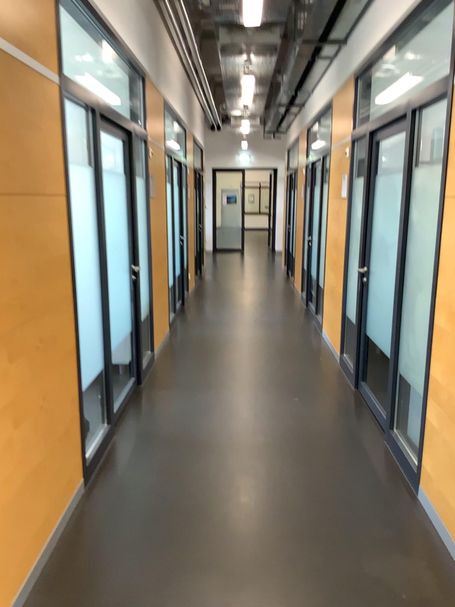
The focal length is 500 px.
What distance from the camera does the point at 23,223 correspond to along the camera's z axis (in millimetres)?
1938

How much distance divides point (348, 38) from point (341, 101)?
20.9 inches

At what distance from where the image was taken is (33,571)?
2.08 metres

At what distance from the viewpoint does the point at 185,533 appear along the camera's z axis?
2.38 m

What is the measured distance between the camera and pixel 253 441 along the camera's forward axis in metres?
3.29

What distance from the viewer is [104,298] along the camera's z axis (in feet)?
11.7

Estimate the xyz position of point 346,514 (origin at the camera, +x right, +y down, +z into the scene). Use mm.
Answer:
(598, 1090, 2520)

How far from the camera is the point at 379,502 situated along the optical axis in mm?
2615

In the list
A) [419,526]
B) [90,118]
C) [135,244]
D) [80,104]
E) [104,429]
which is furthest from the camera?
[135,244]

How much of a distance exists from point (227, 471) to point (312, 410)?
1.07 metres

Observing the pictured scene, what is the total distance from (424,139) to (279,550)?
7.48ft

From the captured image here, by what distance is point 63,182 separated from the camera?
2400mm

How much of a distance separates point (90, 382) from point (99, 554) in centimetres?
183

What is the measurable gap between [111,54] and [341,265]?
2.73 m

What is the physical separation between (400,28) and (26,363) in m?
2.88

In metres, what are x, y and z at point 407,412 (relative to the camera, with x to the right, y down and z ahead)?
(1.07, 0.69, 2.98)

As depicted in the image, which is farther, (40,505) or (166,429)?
(166,429)

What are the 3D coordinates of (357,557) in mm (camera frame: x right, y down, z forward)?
(583, 1155, 2234)

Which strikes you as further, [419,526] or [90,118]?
[90,118]

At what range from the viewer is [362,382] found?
14.1 feet

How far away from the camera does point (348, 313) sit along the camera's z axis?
15.2ft

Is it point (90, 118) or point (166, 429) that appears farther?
point (166, 429)

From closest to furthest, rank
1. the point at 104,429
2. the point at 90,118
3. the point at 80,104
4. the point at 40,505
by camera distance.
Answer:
1. the point at 40,505
2. the point at 80,104
3. the point at 90,118
4. the point at 104,429
